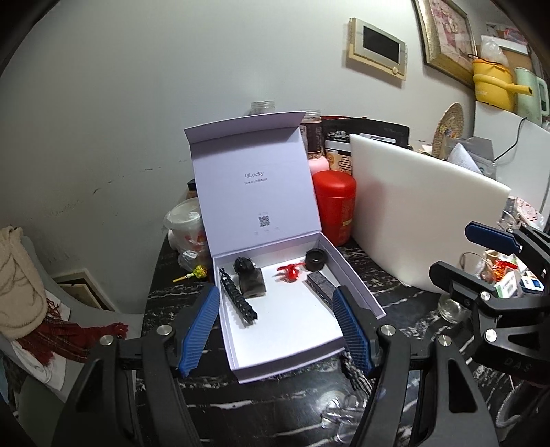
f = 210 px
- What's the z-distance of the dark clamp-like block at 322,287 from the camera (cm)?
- Approximately 35.2 centimetres.
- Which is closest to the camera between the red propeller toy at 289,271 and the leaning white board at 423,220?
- That's the leaning white board.
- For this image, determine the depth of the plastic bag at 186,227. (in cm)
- It's roughly 37.3 centimetres from the lens.
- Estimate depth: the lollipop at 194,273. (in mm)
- The depth is 409 millimetres.
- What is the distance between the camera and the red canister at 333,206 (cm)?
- Depth: 40.8 centimetres.
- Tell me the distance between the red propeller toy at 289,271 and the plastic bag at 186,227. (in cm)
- Just about 21.2 centimetres.
